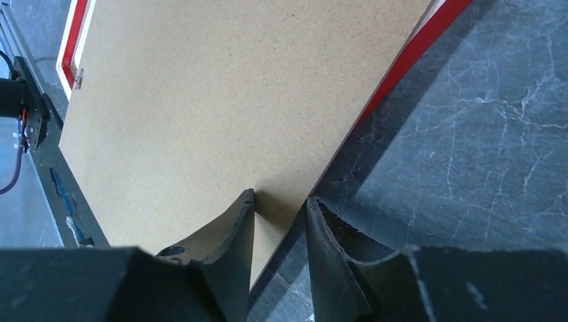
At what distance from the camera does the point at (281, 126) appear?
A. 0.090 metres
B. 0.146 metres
B.
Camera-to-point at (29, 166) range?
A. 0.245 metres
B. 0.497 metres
B.
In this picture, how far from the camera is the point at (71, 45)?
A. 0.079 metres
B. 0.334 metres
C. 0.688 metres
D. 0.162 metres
B.
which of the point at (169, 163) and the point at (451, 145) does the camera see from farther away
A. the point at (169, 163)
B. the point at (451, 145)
A.
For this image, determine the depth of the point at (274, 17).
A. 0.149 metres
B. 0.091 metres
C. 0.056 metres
A.
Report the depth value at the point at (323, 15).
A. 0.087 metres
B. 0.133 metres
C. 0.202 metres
B.
